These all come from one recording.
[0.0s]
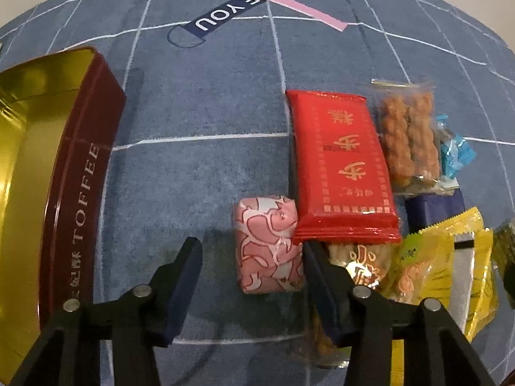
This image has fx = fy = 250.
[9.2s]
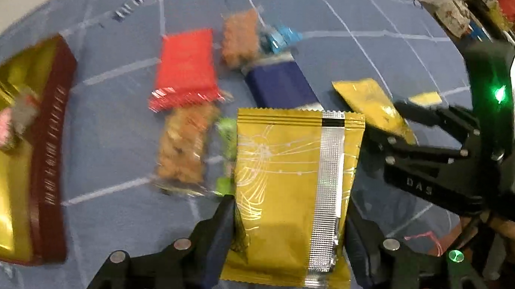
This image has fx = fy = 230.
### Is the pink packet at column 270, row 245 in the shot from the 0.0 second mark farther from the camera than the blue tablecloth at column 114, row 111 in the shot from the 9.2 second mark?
no

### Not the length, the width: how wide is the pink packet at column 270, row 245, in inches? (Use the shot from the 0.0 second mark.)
1.2

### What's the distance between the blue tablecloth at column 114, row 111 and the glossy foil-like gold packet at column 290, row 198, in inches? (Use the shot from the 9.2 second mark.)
7.6

